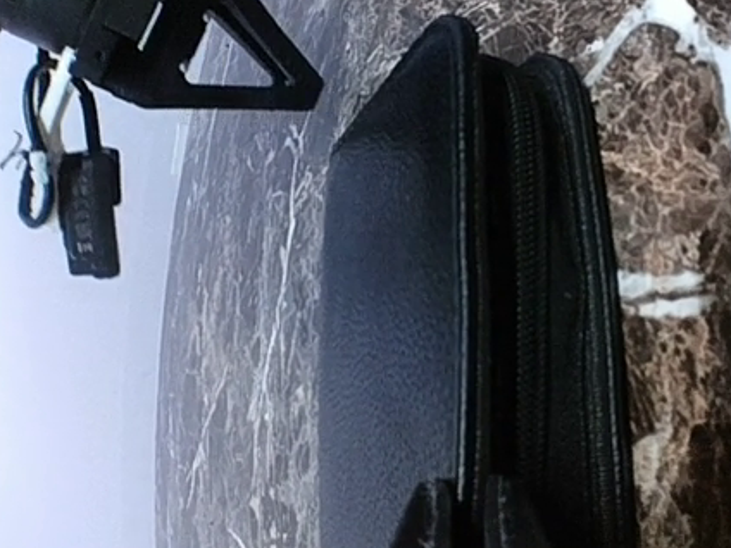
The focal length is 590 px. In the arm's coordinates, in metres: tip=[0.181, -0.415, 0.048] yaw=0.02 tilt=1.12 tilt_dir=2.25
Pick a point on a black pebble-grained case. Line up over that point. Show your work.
Black pebble-grained case: pixel (476, 445)
Going straight down, the gripper lands at: (551, 490)
Offset right in the image ~ 0.004 m
Offset up in the image ~ 0.011 m
Image right, in the arm's axes = (cos(yaw), sin(yaw)) = (cos(0.02), sin(0.02)) = (1.000, 0.020)
Image up, in the arm's axes = (-sin(yaw), cos(yaw)) = (-0.020, 1.000)
Move = offset right * image right + offset up * image up = 0.004 * (1.000, 0.020) + 0.011 * (-0.020, 1.000) = (0.004, 0.011) m
Goal = tip + move = (0.181, -0.415) + (0.004, 0.011) = (0.185, -0.404) m
Distance to move = sqrt(0.004**2 + 0.011**2) = 0.012 m
Lined up already (within 0.02 m)? 0.012 < 0.02, so yes
